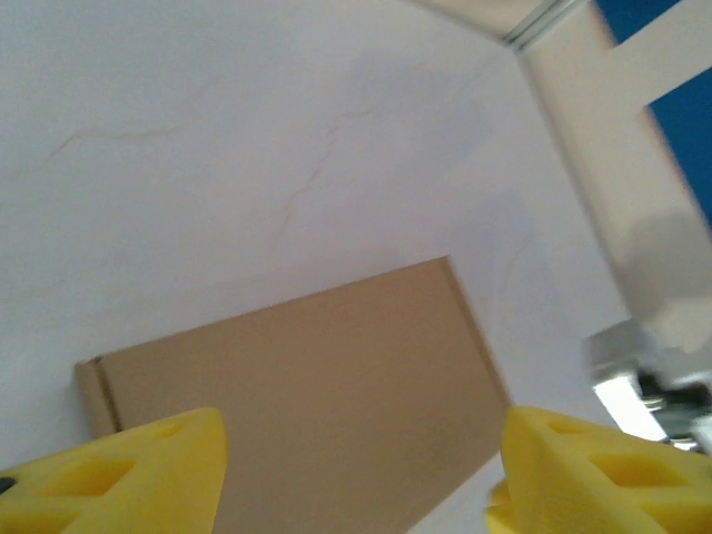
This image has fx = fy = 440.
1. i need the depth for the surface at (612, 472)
roughly 2.8 inches
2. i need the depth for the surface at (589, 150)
roughly 29.2 inches
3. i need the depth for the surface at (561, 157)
roughly 28.8 inches
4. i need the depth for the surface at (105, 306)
roughly 10.4 inches
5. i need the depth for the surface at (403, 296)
roughly 13.7 inches
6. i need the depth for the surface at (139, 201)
roughly 11.8 inches
